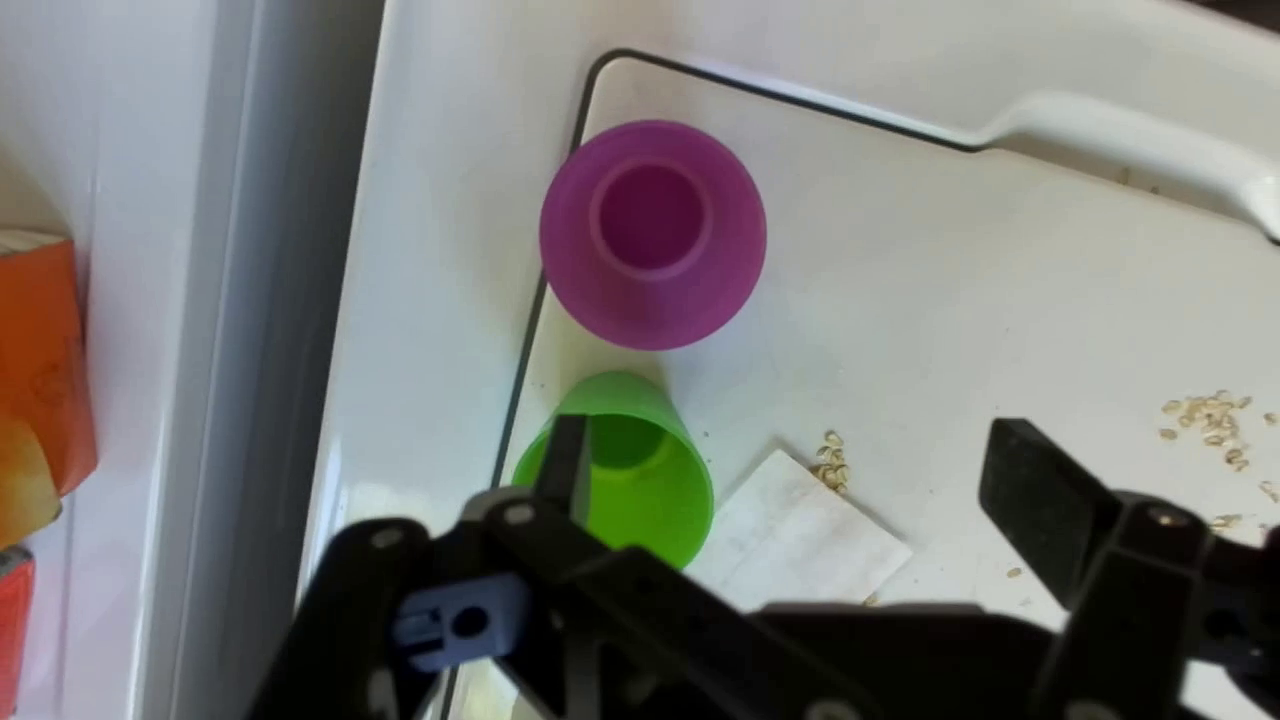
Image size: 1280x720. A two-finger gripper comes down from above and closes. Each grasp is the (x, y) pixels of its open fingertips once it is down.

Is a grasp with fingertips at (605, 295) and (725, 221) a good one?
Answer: No

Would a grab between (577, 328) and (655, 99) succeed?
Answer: Yes

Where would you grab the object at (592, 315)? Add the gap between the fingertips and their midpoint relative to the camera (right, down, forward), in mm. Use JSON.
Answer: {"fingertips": [[554, 303], [746, 154]], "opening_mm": 90, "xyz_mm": [1, -49, 273]}

